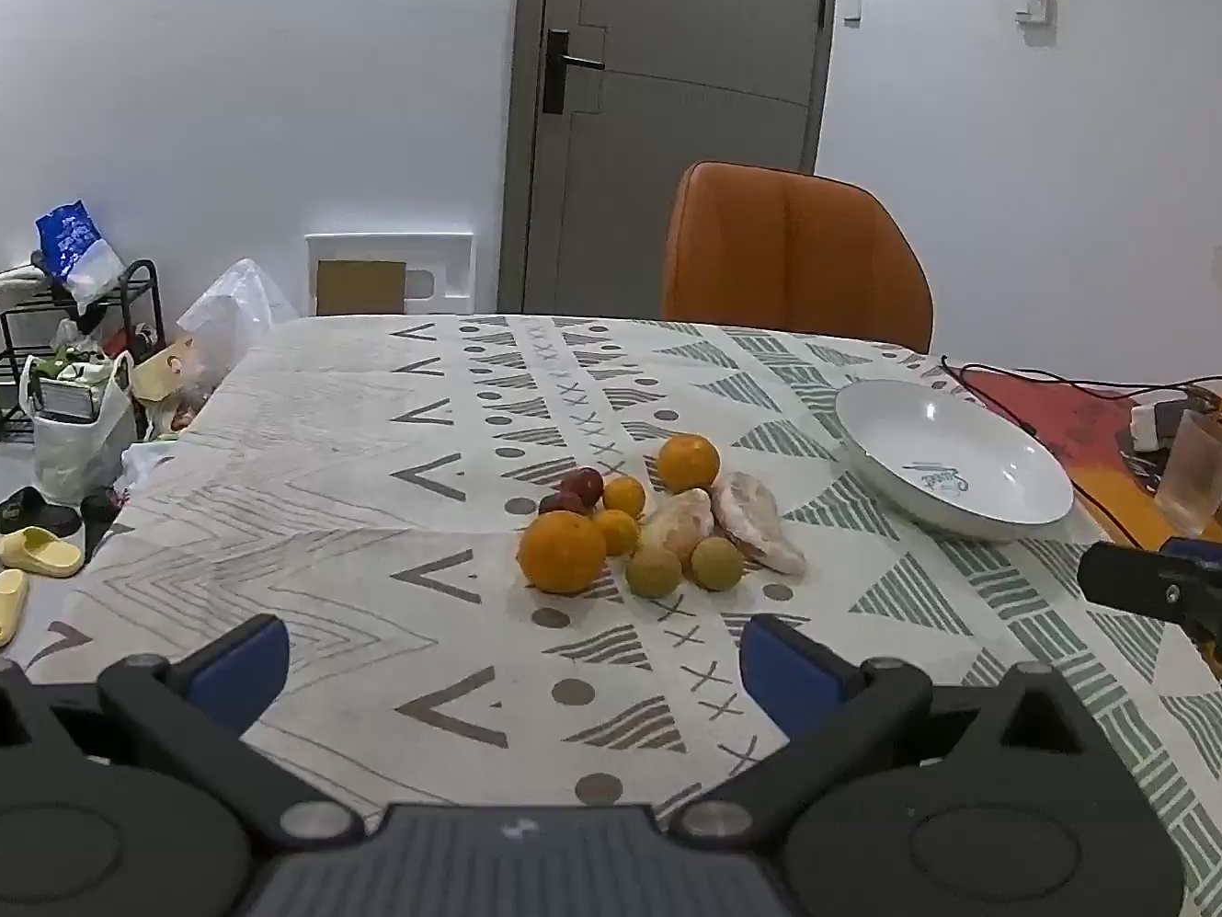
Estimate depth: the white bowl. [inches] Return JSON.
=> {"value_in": 18.5}
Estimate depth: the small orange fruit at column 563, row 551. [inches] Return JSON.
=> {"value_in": 12.5}
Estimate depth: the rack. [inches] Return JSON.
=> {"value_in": 67.5}
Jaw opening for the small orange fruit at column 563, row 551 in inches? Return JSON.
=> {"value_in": 1.6}
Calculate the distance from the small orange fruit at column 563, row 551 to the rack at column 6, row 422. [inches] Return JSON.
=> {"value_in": 84.9}
